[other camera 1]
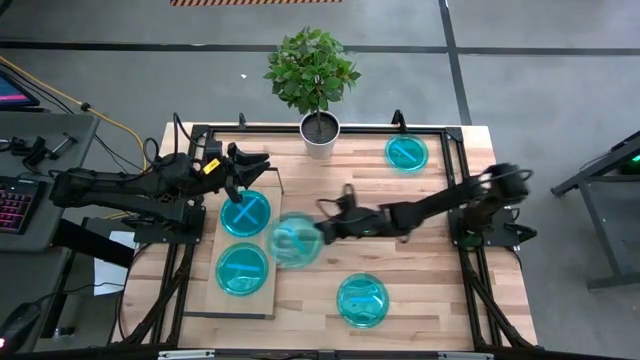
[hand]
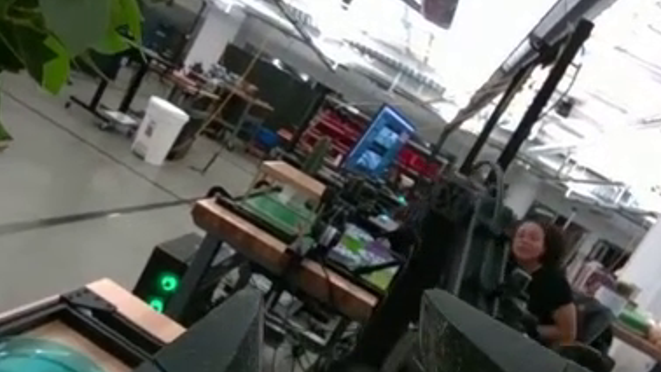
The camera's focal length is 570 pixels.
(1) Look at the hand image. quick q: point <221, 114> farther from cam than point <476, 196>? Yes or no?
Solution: yes
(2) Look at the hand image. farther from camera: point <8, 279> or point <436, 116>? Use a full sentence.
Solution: Measured from the camera, the farther of point <8, 279> and point <436, 116> is point <436, 116>.
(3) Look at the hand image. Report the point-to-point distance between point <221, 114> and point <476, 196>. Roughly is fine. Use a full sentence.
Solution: The Euclidean distance from point <221, 114> to point <476, 196> measures 5.6 metres.
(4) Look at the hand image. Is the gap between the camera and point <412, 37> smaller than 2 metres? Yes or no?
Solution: no
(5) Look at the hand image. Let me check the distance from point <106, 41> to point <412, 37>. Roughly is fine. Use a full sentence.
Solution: Measured in 3D, the distance from point <106, 41> to point <412, 37> is 5.5 metres.
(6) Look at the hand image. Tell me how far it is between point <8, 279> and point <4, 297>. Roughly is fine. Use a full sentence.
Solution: Going straight from point <8, 279> to point <4, 297> covers 0.2 metres.
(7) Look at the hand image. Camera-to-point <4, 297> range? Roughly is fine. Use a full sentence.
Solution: Point <4, 297> is at a depth of 2.4 metres.
